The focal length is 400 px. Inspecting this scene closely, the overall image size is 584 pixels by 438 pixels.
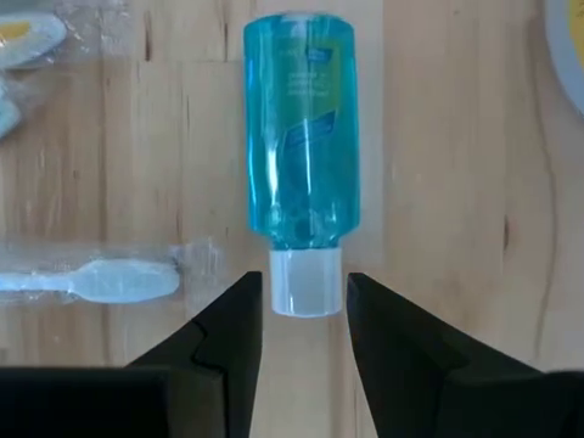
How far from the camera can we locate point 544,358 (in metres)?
0.147

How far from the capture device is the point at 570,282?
0.483 ft

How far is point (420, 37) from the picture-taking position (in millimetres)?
140

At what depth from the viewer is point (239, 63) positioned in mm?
135

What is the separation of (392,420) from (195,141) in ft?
0.332

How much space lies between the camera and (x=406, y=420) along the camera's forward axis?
70mm

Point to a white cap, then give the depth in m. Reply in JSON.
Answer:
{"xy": [305, 284], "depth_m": 0.119}

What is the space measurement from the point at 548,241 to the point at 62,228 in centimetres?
17.1

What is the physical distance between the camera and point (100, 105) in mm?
130

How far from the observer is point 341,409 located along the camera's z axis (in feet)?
0.459

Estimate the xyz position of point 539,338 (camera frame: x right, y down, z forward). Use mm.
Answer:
(89, 43, 147)

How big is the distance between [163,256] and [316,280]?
5.4cm

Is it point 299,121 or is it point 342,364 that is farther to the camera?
point 342,364

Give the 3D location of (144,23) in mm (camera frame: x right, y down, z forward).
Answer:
(-51, -67, 131)

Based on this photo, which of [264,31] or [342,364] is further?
[342,364]

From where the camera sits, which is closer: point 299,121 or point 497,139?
point 299,121

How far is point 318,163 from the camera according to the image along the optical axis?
11.6 cm

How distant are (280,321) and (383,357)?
6.3 cm
